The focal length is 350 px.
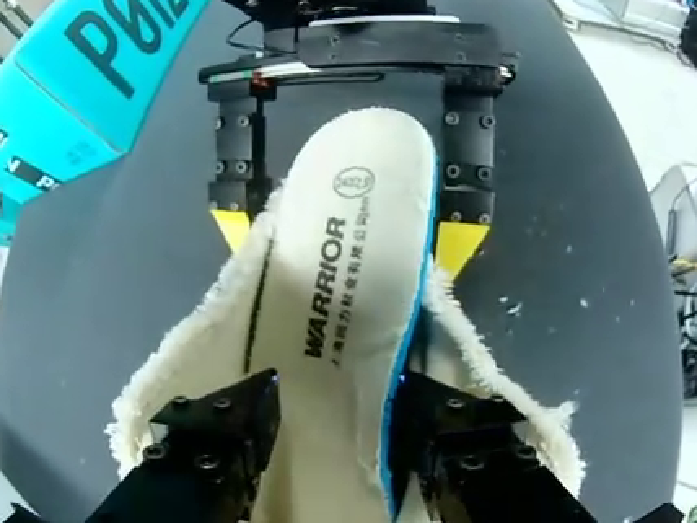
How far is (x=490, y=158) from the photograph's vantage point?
120mm

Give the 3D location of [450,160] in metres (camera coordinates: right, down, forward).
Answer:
(0.039, -0.038, 0.123)

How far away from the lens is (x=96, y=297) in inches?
8.12

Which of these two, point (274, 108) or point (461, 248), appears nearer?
point (461, 248)

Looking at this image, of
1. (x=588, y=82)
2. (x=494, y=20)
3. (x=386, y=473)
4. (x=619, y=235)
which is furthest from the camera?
(x=494, y=20)

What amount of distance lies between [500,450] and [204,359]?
87 mm

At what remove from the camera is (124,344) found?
189 mm

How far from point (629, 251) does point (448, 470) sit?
163 mm

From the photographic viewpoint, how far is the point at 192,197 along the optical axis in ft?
0.696

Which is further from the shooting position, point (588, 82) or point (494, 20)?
point (494, 20)

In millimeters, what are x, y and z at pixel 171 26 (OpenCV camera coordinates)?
(-200, -267, 287)

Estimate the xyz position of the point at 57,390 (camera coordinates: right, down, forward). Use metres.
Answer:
(-0.234, 0.107, 0.190)

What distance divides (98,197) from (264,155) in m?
0.204

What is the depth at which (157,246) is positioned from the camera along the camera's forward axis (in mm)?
206

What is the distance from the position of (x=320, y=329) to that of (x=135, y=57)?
33.1cm

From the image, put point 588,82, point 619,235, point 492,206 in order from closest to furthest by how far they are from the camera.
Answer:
point 492,206 < point 619,235 < point 588,82

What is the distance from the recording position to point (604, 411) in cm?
12.3

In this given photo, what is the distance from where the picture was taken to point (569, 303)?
0.144 metres

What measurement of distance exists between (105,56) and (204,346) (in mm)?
300

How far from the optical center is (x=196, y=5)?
0.315 metres

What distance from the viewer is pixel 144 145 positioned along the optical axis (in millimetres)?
246

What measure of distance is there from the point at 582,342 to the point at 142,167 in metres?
0.320

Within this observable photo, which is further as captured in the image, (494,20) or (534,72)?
(494,20)
